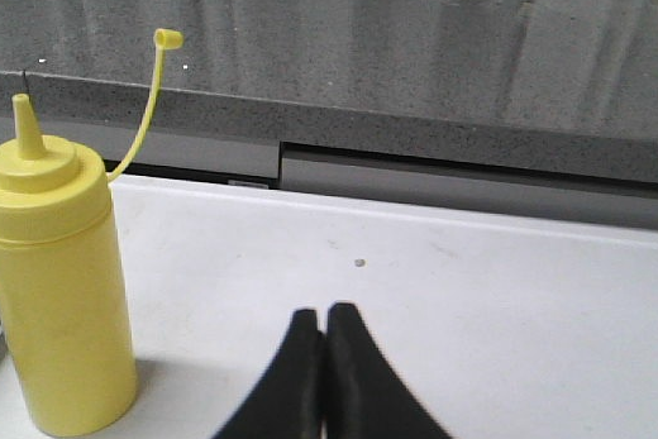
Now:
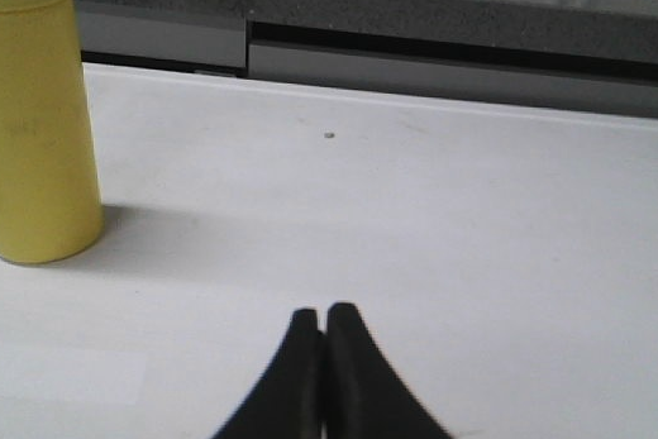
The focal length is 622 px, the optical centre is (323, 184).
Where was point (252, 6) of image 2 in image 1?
[285, 129]
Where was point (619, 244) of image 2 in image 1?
[654, 406]
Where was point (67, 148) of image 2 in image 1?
[105, 339]
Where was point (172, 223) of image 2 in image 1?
[204, 381]
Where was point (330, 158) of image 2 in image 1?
[360, 293]
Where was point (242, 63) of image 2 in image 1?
[274, 174]
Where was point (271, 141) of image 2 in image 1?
[302, 271]
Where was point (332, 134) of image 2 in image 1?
[362, 261]
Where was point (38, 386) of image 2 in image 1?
out of view
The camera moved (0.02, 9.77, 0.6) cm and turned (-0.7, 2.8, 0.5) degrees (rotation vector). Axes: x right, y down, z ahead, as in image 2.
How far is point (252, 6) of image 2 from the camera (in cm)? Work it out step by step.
Match in image 1: (285, 129)
Lens distortion: small
Without the rotation = (285, 129) rotated by (0.7, -2.8, -0.5) degrees = (254, 122)
Disparity in y = 122 - 6 = 116 px
Pixels from centre = 122 - 184 = -62 px
Depth = (focal length * move down - pixels from centre * move ahead) / disparity = (622 * 9.77 - (-62) * 0.6) / 116 = (6076.94 - (-37.2)) / 116 = 6114.14 / 116 = 52.7 cm
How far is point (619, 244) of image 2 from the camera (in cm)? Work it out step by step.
Match in image 1: (654, 406)
Lens distortion: small
Without the rotation = (654, 406) rotated by (0.7, -2.8, -0.5) degrees = (616, 390)
Disparity in y = 390 - 244 = 146 px
Pixels from centre = 390 - 184 = 206 px
Depth = (focal length * move down - pixels from centre * move ahead) / disparity = (622 * 9.77 - 206 * 0.6) / 146 = (6076.94 - 123.6) / 146 = 5953.34 / 146 = 40.8 cm
